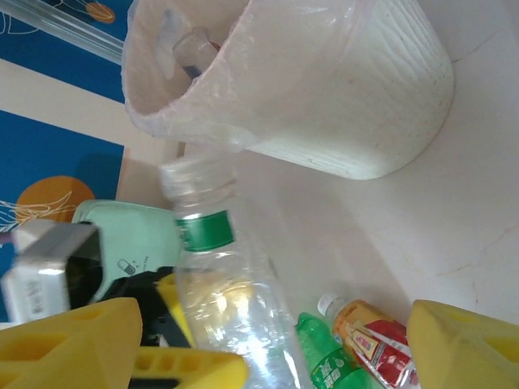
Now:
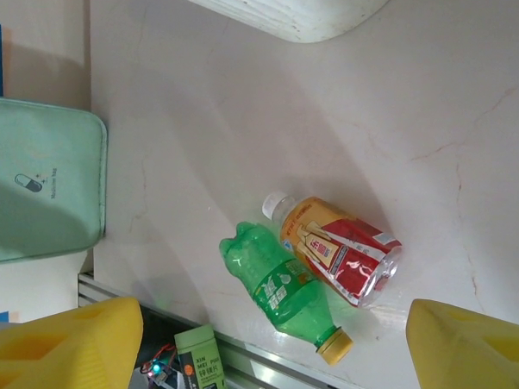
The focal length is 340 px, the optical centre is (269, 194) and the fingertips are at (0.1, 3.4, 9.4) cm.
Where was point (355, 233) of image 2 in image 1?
[391, 332]
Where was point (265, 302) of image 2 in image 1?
[321, 381]
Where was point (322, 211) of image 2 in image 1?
[366, 312]
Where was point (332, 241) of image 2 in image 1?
[373, 338]
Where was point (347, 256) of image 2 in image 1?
[385, 351]
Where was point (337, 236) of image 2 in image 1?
[377, 334]
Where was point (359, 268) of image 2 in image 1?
[395, 362]
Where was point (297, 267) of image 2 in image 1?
[348, 355]
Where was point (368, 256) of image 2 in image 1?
[401, 352]
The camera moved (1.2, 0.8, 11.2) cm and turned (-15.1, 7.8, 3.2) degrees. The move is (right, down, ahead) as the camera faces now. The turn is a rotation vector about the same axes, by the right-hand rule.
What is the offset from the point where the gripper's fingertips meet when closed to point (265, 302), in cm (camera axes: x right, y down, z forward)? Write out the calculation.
In image 1: (321, 381)
Lens distortion: too large to triangulate
Depth ≈ 31.6 cm
Right of the camera = (x - centre x) · depth / focal length = (265 - 269) · 31.6 / 340 = -0.4 cm
Down from the camera = (y - centre y) · depth / focal length = (302 - 194) · 31.6 / 340 = 10.0 cm
Offset = (right, down, depth) - fingertips = (-0.4, 10.0, 31.6) - (0.1, 3.4, 9.4) = (-0.5, 6.6, 22.2) cm
Between the fingers? no
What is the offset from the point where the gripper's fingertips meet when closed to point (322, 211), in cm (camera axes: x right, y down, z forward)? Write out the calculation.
In image 1: (366, 312)
Lens distortion: small
Corrected for the turn = (366, 312) rotated by (15.1, -7.8, -3.2) degrees = (317, 212)
Disparity in x = 317 - 322 = -5 px, too small to triangulate
Depth ≈ 29.7 cm
Right of the camera = (x - centre x) · depth / focal length = (322 - 269) · 29.7 / 340 = 4.6 cm
Down from the camera = (y - centre y) · depth / focal length = (211 - 194) · 29.7 / 340 = 1.5 cm
Offset = (right, down, depth) - fingertips = (4.6, 1.5, 29.7) - (0.1, 3.4, 9.4) = (4.5, -1.9, 20.3) cm
Between the fingers? no
